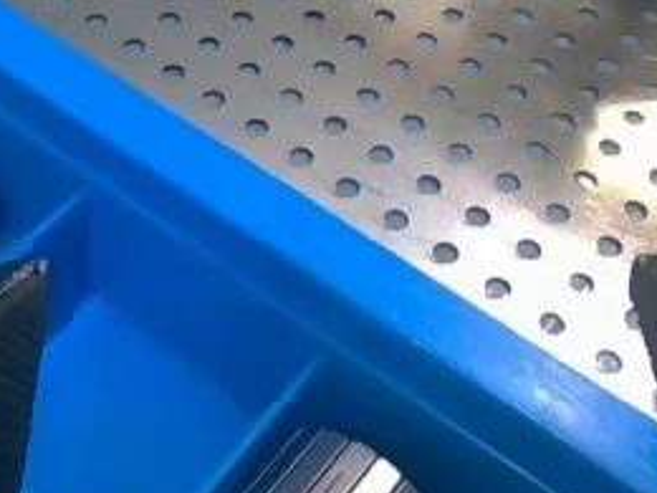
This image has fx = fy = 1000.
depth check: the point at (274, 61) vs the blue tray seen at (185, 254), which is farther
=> point at (274, 61)
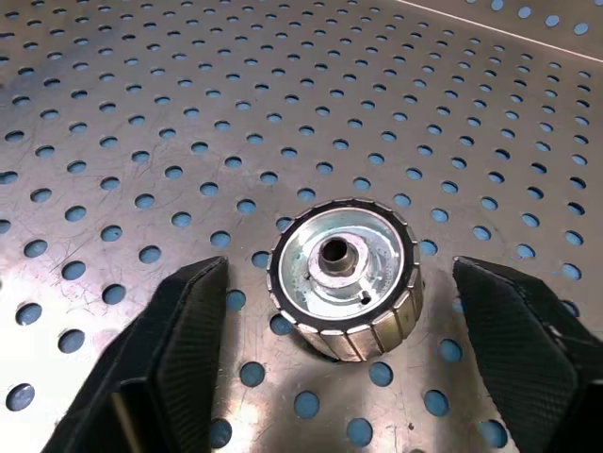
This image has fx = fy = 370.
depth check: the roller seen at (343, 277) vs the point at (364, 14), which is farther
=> point at (364, 14)
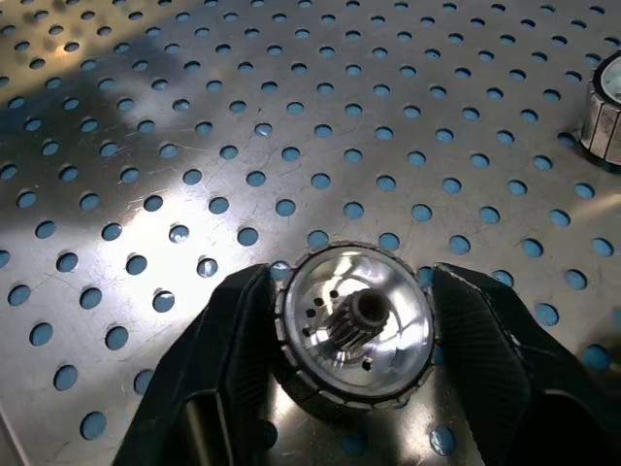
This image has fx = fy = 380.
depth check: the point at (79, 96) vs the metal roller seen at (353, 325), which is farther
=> point at (79, 96)
